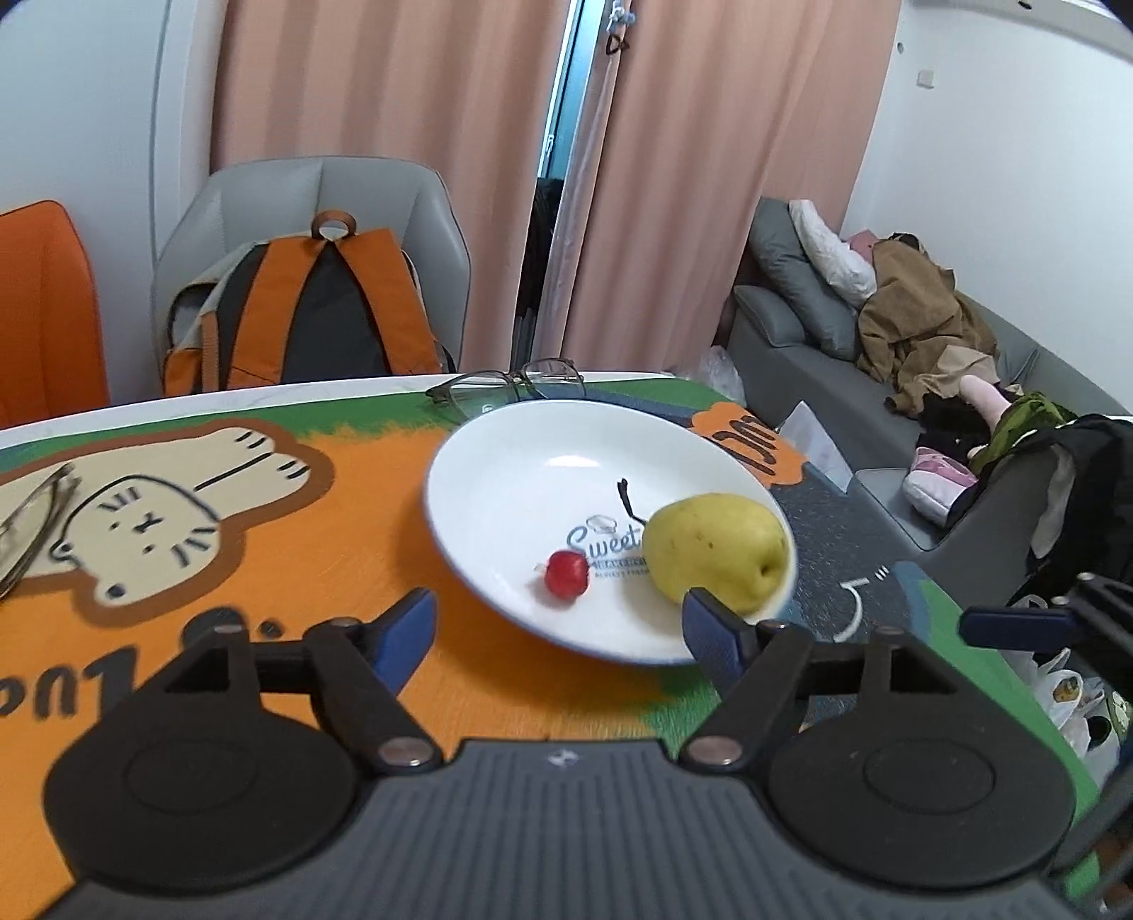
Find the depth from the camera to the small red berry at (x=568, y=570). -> The small red berry at (x=568, y=570) sits about 0.248 metres away.
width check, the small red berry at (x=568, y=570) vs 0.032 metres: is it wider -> no
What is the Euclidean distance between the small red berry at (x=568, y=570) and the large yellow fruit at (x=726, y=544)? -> Straight line: 0.075 metres.
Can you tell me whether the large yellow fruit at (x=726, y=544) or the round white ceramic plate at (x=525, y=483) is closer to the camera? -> The large yellow fruit is closest.
